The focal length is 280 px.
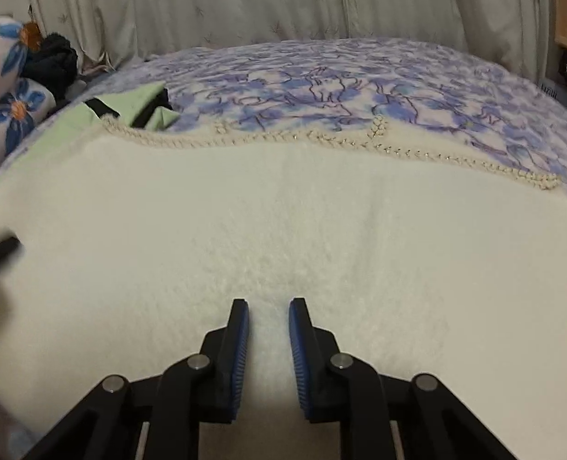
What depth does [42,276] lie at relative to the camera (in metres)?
0.146

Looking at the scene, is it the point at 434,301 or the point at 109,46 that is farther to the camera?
the point at 109,46

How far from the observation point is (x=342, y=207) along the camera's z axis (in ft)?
0.554

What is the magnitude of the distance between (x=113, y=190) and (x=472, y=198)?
286 mm

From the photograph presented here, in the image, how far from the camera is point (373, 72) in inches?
17.81

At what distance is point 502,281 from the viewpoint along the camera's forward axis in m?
0.129

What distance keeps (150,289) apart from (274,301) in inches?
2.71

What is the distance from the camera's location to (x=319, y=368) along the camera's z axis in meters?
0.077

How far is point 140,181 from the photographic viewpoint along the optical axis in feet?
0.683

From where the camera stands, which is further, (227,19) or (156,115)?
(227,19)

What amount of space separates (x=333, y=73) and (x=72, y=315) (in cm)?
50.5

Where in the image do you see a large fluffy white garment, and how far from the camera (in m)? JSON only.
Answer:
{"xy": [267, 230], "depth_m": 0.162}

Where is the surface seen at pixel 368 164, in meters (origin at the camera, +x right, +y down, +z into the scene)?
(0.064, -0.049, 0.201)

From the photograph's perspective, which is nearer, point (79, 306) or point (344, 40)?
point (79, 306)

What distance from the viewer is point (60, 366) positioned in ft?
0.347

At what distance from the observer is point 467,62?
58.8 cm

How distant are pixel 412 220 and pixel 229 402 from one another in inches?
5.68

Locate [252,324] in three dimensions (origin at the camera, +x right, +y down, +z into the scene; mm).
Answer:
(-14, 44, 126)
